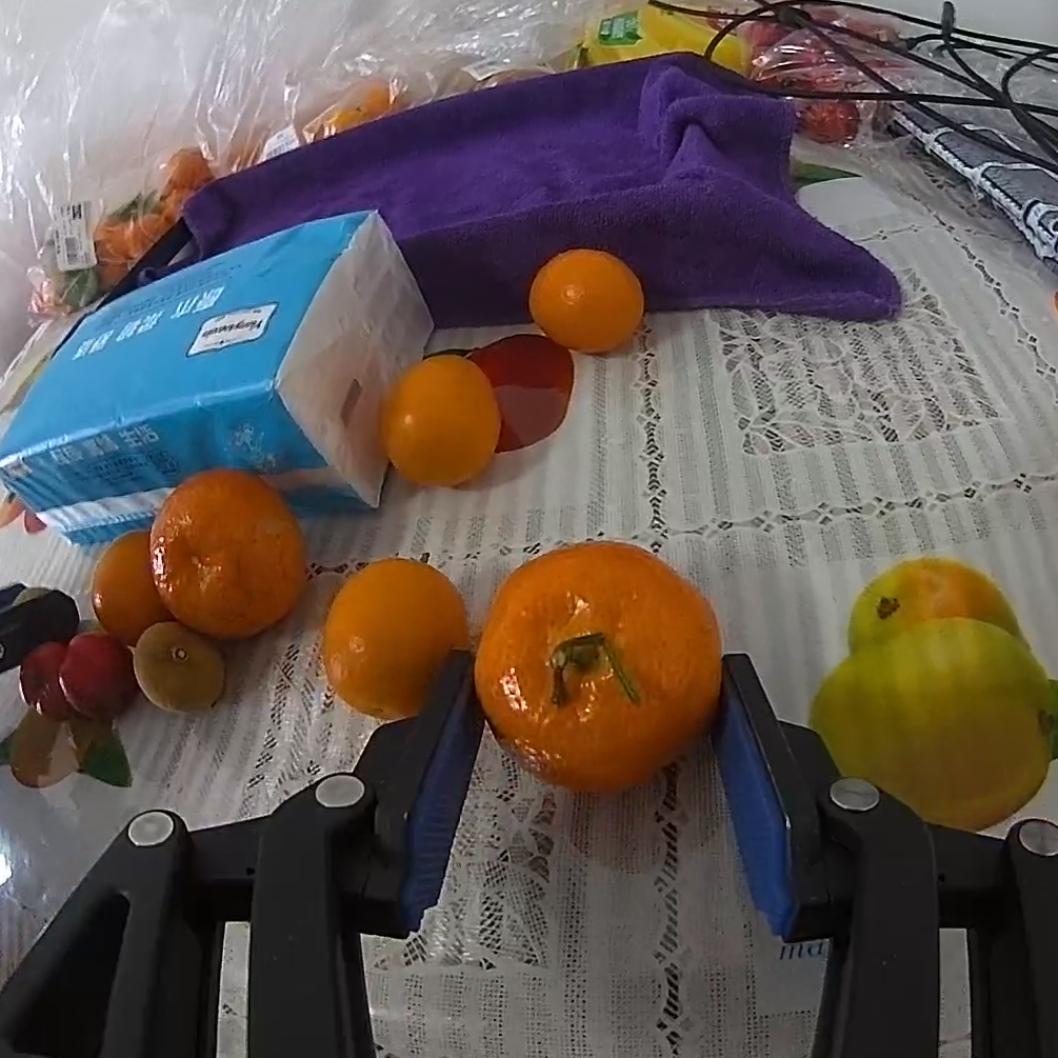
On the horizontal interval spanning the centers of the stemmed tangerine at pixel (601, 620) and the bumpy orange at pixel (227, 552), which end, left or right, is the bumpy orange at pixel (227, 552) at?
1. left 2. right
1
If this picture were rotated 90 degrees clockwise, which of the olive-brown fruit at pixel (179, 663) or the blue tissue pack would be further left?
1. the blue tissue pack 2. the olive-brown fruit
2
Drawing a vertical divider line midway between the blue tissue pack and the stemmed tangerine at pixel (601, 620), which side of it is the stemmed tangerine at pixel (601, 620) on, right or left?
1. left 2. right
2
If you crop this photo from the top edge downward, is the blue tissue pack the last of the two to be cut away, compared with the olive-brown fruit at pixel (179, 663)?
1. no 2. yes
1
